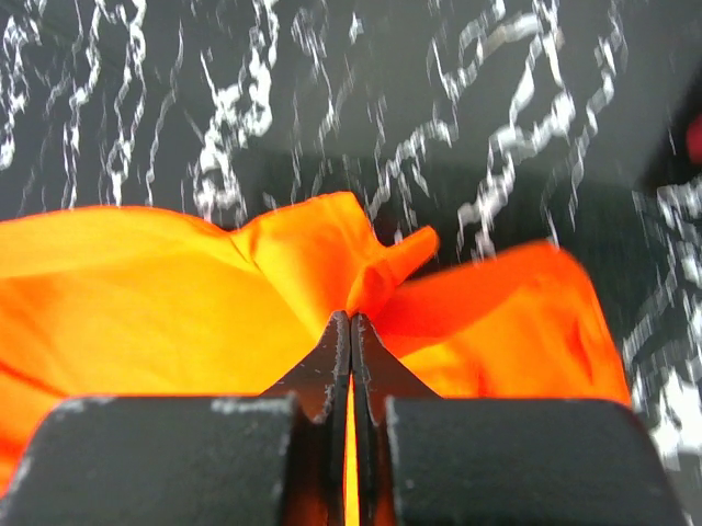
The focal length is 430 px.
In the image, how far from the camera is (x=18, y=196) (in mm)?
418

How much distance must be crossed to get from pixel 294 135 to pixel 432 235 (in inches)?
5.23

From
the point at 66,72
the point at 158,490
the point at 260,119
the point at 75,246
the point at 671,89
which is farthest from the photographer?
the point at 66,72

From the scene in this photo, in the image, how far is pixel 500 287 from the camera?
0.267 metres

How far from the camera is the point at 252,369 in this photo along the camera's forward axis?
330 millimetres

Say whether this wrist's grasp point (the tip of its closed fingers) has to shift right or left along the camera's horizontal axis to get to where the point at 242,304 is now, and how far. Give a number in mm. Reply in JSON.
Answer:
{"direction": "left", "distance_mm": 85}

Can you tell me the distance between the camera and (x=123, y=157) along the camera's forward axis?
14.91 inches

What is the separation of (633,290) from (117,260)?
382mm

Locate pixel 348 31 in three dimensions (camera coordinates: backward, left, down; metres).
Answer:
(-0.317, 0.005, -0.176)

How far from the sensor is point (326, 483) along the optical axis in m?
0.058

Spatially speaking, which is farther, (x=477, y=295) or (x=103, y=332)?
(x=103, y=332)

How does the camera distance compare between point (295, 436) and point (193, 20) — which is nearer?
point (295, 436)

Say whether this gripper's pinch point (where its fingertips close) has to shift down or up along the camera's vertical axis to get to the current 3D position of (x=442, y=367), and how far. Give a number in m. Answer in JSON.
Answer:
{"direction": "down", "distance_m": 0.044}

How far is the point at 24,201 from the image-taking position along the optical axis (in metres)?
0.415

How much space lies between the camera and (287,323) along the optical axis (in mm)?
320

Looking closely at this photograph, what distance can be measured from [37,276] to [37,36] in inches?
9.46

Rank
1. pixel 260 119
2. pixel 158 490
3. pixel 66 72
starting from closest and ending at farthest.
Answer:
pixel 158 490 < pixel 260 119 < pixel 66 72

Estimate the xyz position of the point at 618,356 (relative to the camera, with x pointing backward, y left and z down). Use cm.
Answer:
(-25.3, -15.6, 5.3)

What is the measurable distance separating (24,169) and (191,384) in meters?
0.280

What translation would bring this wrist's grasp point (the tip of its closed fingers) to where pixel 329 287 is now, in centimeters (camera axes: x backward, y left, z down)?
(-12.0, 1.4, -0.7)

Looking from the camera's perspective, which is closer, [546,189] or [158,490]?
[158,490]

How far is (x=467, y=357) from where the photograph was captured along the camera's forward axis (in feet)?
0.883

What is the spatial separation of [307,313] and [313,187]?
102 mm

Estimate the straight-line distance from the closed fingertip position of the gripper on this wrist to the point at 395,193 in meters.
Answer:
0.170

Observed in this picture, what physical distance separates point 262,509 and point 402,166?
0.287m

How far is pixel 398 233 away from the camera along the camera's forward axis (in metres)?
0.299

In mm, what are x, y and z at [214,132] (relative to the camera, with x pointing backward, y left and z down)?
(-350, 115, -111)
